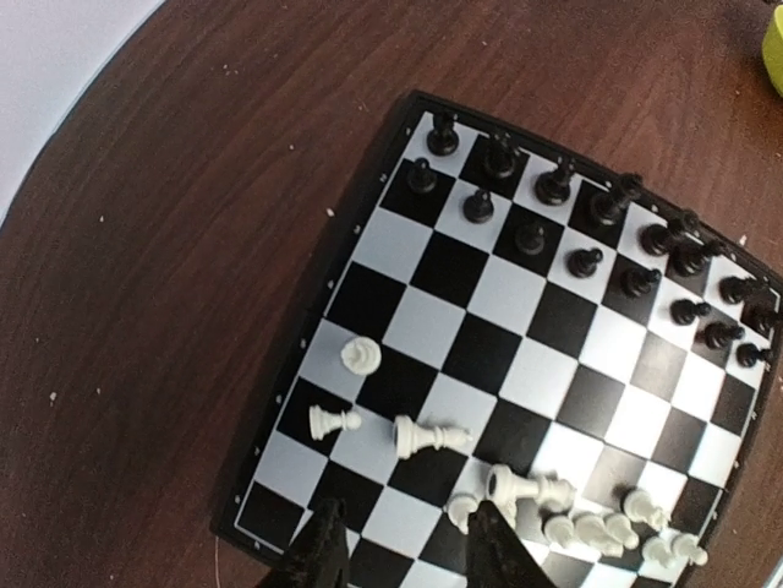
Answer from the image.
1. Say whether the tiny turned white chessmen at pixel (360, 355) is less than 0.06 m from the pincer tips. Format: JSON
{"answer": false}
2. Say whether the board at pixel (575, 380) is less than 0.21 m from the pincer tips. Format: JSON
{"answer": true}
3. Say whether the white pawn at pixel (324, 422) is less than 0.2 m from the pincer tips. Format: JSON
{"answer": true}
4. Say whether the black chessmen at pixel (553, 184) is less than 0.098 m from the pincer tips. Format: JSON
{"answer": false}
